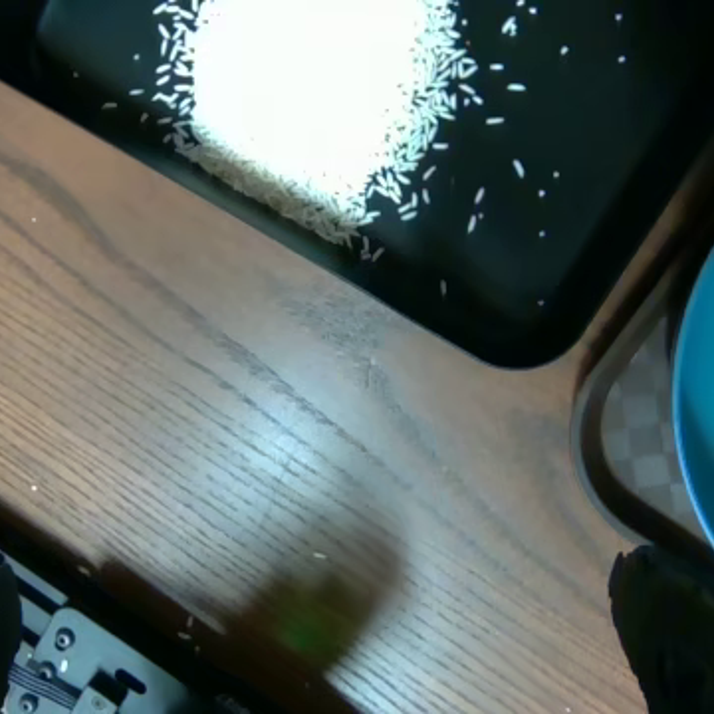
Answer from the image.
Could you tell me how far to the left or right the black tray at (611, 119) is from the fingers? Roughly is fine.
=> 11 cm to the right
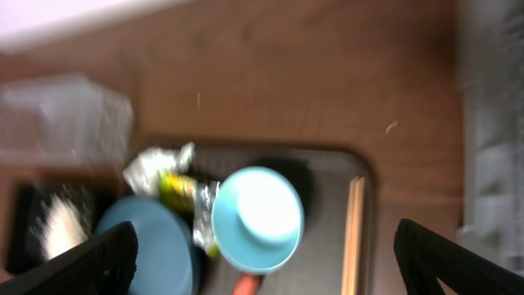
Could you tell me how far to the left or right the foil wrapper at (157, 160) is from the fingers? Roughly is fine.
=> 17 cm to the left
